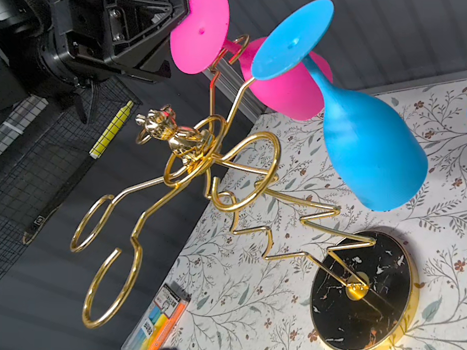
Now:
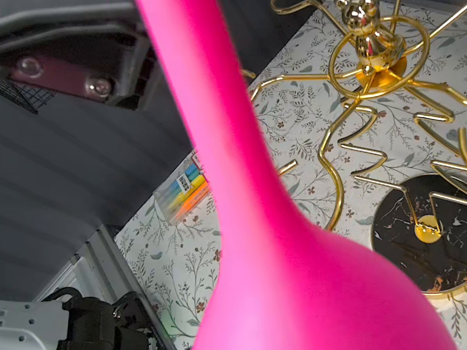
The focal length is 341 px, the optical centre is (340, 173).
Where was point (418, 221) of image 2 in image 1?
[347, 282]
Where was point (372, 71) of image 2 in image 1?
[191, 161]
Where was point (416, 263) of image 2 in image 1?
[352, 323]
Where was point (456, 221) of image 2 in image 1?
[378, 270]
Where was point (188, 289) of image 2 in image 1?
out of view
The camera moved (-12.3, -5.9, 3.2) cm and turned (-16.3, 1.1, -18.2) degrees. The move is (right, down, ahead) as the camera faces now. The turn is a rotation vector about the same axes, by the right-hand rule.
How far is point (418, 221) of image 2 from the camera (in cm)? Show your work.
Match in image 1: (347, 282)
Lens distortion: small, but non-square pixels can throw off triangulation
Depth by eye ≈ 44.4 cm
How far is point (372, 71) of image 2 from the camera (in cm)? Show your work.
Match in image 1: (191, 161)
Lens distortion: small, but non-square pixels can throw off triangulation
Depth by eye ≈ 21.7 cm
